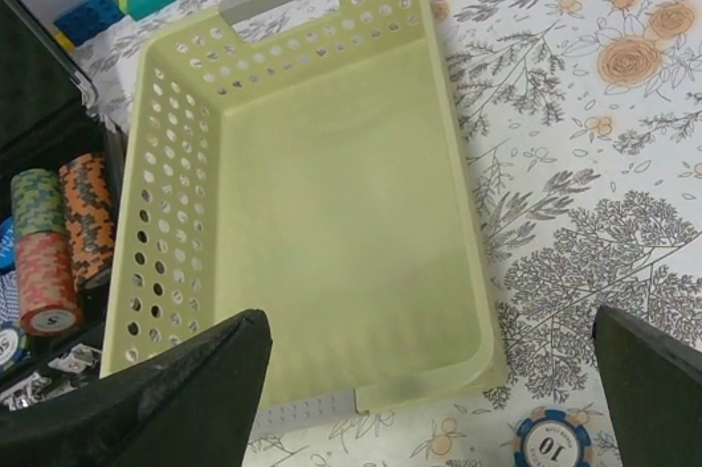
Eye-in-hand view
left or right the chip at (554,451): Right.
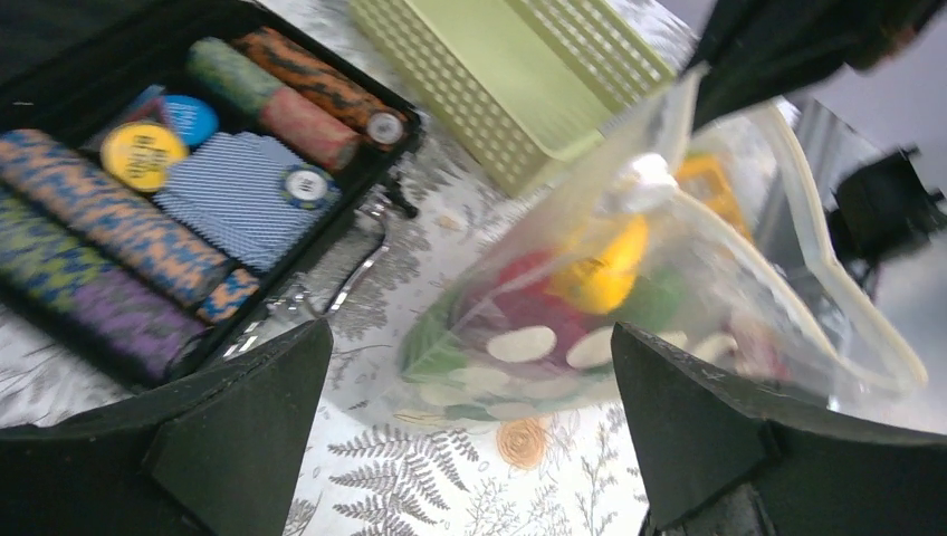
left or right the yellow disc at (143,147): Left.
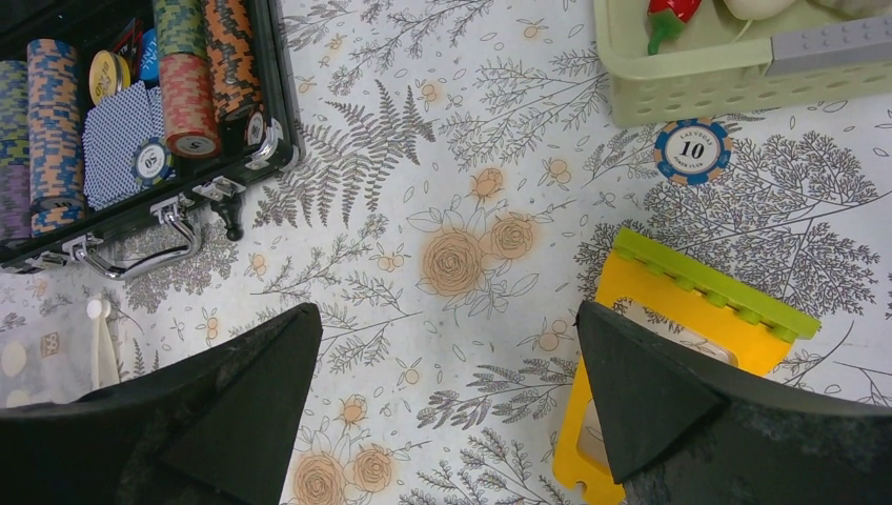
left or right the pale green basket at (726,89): Right.
